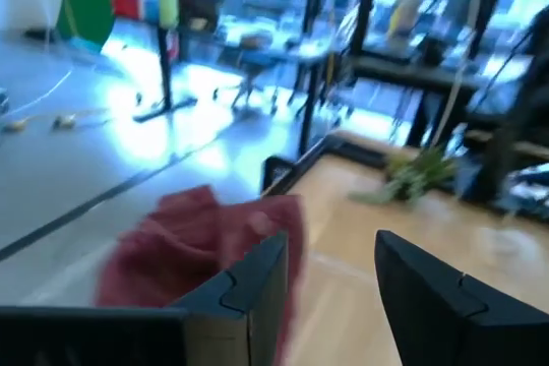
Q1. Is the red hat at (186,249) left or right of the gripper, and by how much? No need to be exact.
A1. 4 inches left

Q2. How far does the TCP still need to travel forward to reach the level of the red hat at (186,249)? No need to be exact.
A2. Around 5 inches

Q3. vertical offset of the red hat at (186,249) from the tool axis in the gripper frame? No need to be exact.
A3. 3 inches down

